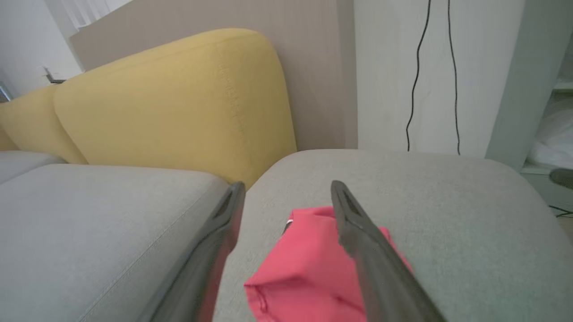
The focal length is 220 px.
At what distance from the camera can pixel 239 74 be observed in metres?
0.550

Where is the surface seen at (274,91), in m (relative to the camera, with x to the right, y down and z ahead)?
(-0.036, -0.248, 0.677)

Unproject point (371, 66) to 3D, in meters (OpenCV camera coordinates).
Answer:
(0.343, -0.420, 0.865)

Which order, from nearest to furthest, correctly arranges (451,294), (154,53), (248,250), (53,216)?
(451,294)
(248,250)
(53,216)
(154,53)

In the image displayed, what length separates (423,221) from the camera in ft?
0.990

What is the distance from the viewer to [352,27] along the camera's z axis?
770mm

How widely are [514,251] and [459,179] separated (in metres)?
0.150

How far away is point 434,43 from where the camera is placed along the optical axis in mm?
746

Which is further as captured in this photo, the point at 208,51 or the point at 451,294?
the point at 208,51

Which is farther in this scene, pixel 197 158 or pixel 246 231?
pixel 197 158

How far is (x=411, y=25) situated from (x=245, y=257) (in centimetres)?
91.8

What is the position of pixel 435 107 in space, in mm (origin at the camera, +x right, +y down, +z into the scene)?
(595, -253, 850)

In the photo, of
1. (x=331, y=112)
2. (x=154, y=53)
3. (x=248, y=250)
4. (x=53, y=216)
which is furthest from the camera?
(x=331, y=112)

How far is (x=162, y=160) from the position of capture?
2.598ft

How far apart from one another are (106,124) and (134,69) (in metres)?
0.341

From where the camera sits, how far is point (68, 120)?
0.998 metres

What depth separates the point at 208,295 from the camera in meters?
0.064

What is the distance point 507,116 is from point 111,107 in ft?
4.740

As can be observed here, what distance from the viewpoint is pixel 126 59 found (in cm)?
73.2

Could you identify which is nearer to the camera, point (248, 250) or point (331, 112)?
point (248, 250)

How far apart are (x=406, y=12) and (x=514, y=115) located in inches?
20.94

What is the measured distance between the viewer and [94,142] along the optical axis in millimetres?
989

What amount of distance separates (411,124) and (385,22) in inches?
16.33
